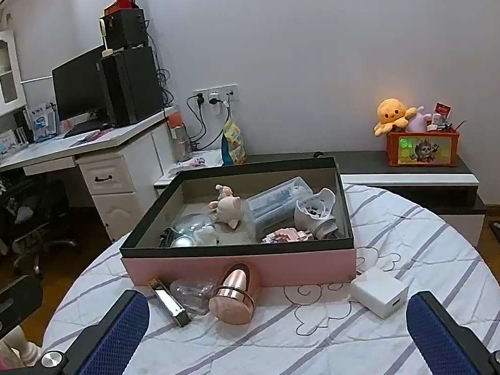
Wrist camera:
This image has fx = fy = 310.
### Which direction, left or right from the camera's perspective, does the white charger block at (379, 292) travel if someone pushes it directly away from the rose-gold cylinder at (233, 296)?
Right.

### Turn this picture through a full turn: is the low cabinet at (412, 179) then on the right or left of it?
Right.

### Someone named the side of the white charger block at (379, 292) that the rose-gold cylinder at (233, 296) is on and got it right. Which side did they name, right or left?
Left.

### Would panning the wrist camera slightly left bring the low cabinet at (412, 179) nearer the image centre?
No.

